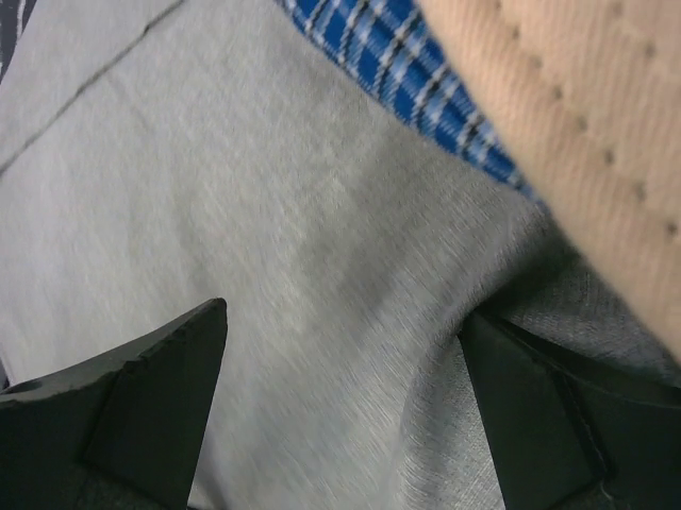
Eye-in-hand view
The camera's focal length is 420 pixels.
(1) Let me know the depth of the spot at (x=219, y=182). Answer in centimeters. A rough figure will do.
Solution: The depth is 22 centimetres.
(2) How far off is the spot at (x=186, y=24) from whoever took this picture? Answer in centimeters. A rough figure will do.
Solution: It's roughly 22 centimetres from the lens.
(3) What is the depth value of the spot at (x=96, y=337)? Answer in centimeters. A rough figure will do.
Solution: Around 31 centimetres.
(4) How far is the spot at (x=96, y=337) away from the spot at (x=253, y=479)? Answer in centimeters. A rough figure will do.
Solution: I'd say 17 centimetres.
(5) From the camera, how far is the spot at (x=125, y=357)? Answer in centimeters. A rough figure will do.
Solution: 9 centimetres.
